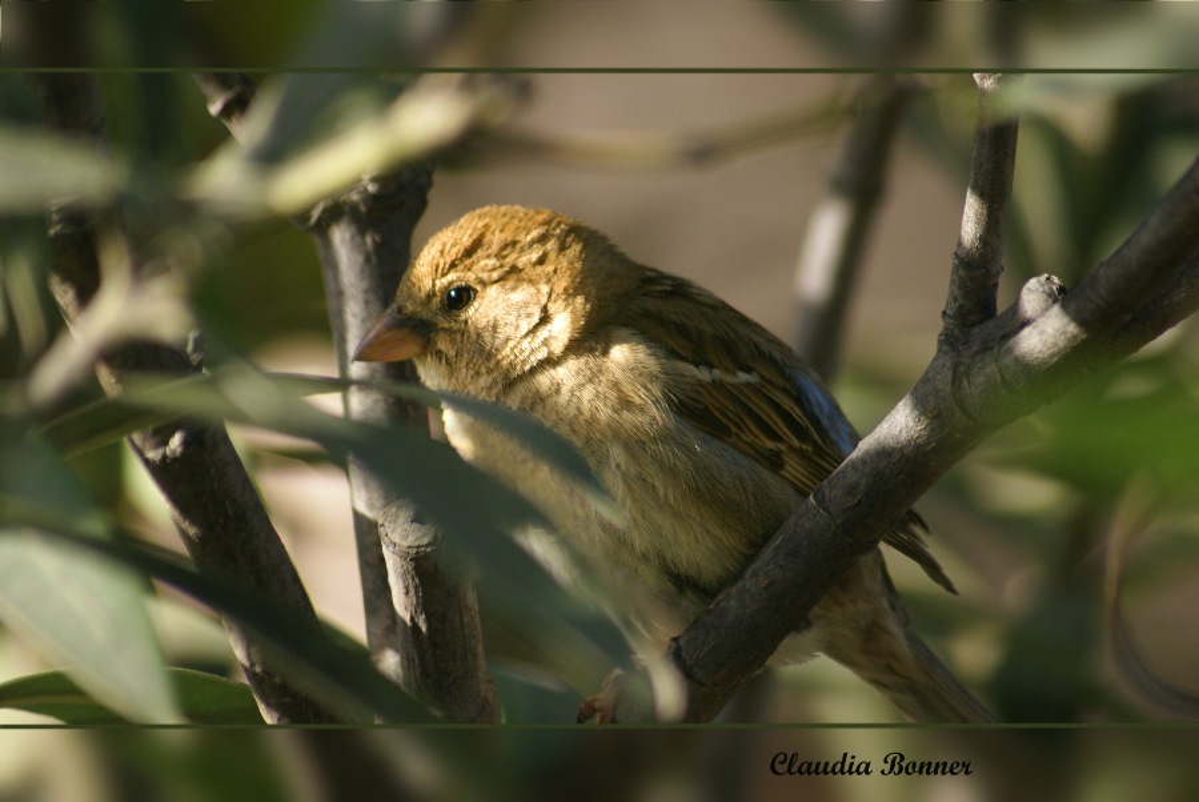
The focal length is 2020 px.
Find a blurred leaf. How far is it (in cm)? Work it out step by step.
Location: (409, 477)
Edges: (129, 381), (625, 645)
Apparent size = √((625 - 129)² + (645 - 381)²) = 562 px
Real size ≈ 7.4 cm
Depth = focal length · real size / apparent size = 2020 · 7.4 / 562 = 26.6 cm
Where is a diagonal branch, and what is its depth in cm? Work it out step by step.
Location: (184, 446)
Edges: (29, 79), (301, 718)
Apparent size = √((301 - 29)² + (718 - 79)²) = 694 px
Real size ≈ 10.4 cm
Depth = focal length · real size / apparent size = 2020 · 10.4 / 694 = 30.3 cm
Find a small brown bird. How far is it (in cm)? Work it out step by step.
Location: (653, 425)
Edges: (429, 244), (989, 718)
Apparent size = √((989 - 429)² + (718 - 244)²) = 734 px
Real size ≈ 14.7 cm
Depth = focal length · real size / apparent size = 2020 · 14.7 / 734 = 40.5 cm
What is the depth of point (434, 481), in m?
0.27
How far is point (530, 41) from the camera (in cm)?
30.0
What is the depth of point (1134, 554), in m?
0.34
